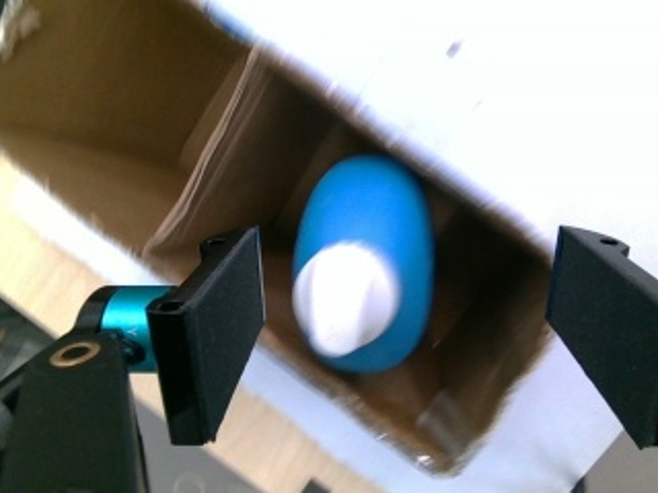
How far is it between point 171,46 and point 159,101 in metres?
0.039

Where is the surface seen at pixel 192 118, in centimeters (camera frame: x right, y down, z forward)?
(-10.3, -9.8, 34.8)

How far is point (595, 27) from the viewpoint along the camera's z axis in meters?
0.285

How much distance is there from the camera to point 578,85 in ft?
0.954

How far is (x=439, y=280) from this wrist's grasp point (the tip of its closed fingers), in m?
0.226

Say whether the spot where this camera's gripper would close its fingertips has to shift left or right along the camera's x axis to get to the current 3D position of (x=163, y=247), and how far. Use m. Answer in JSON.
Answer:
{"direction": "left", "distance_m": 0.089}

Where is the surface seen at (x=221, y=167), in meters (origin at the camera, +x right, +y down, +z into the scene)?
(-0.047, -0.035, 0.202)

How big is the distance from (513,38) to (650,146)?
0.394 ft

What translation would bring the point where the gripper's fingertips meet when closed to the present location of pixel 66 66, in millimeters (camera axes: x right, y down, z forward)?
(-148, -96, 118)

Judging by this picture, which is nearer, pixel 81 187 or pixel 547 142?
pixel 81 187

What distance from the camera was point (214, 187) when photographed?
0.208 m

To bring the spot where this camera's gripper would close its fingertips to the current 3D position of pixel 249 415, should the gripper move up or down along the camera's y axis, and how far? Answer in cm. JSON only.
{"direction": "down", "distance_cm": 13.8}

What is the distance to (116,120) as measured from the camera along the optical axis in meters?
0.282

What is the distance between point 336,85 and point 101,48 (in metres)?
0.152

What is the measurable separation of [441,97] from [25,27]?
0.237 metres

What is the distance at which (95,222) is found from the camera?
19.2 centimetres

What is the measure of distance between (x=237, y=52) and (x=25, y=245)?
269mm

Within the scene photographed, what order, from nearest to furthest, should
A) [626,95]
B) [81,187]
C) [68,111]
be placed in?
[81,187]
[68,111]
[626,95]

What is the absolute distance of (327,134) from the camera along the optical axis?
33.1 cm

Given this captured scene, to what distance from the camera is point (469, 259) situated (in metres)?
0.321

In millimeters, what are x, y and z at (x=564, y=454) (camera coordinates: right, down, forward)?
(174, 154, 313)

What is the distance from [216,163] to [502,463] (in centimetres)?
29.6

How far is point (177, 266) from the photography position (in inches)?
7.59

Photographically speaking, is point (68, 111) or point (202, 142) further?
point (202, 142)

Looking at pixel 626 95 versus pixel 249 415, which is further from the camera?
pixel 249 415

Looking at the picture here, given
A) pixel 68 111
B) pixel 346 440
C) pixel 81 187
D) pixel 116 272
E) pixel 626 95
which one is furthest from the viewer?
pixel 116 272

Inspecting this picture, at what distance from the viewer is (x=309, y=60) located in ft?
1.089
